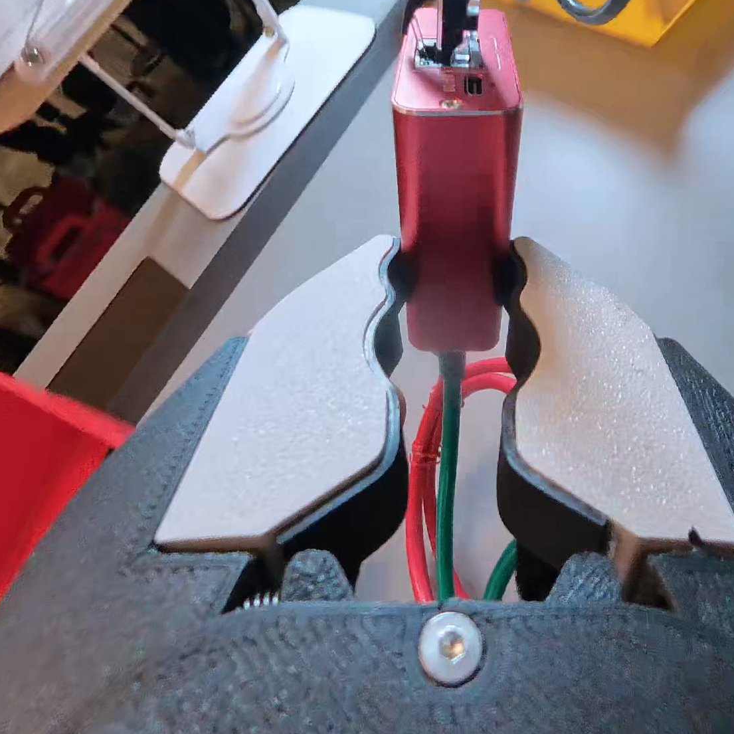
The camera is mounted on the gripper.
As the crow flies, the red switch near [455, 190] to pixel [169, 370] is 0.368 m.
From the camera, pixel [22, 309] is more distant than pixel [384, 93] by 1.913 m.
The distance from the camera to the red switch near [455, 190] is 0.103 m.
In this image, the depth of pixel [197, 667] is roughly 0.057 m.
The photo places pixel [110, 214] at a depth of 1.693 m.
A string stretched from pixel [22, 309] to pixel [732, 357] would measure 2.571 m.
